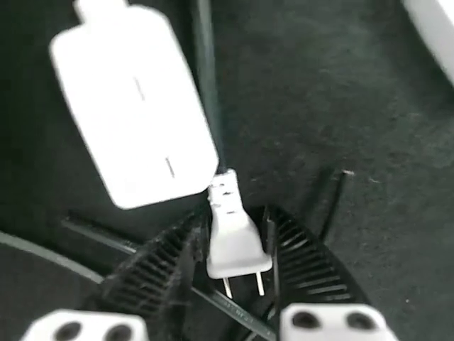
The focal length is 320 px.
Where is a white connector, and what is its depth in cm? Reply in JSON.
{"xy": [237, 253], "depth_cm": 11.8}
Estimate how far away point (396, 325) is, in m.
0.162
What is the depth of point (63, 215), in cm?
11.9
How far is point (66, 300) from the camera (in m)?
0.138
